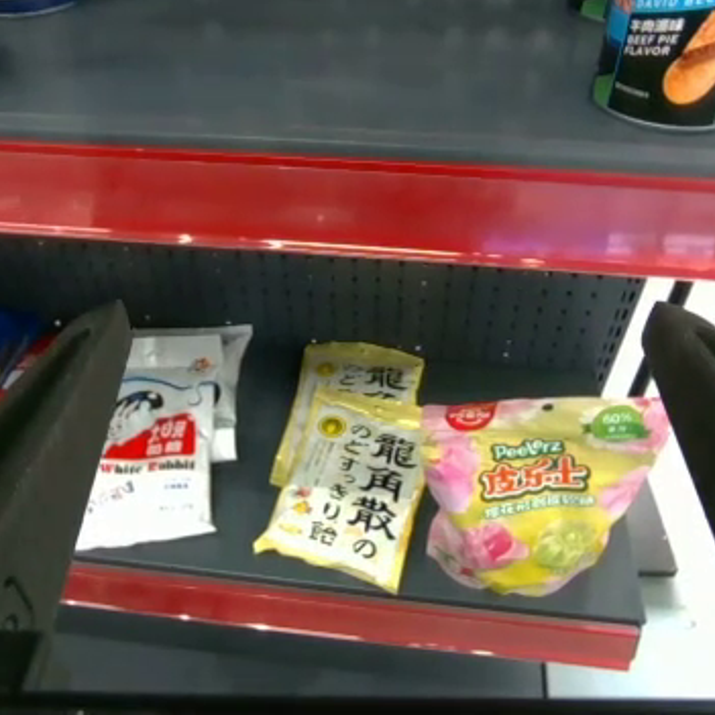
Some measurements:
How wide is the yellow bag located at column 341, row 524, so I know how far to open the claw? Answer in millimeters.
118mm
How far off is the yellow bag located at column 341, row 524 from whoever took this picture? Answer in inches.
23.7in
